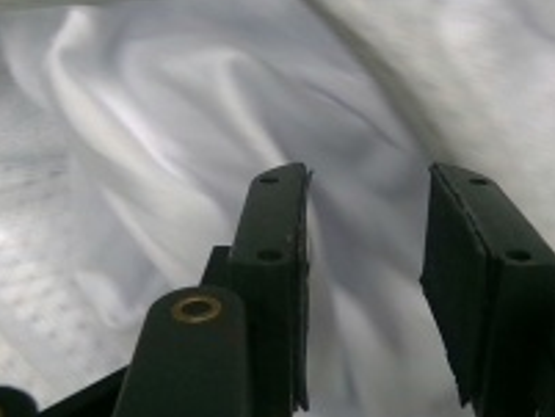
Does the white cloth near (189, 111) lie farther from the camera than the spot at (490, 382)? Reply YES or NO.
YES.
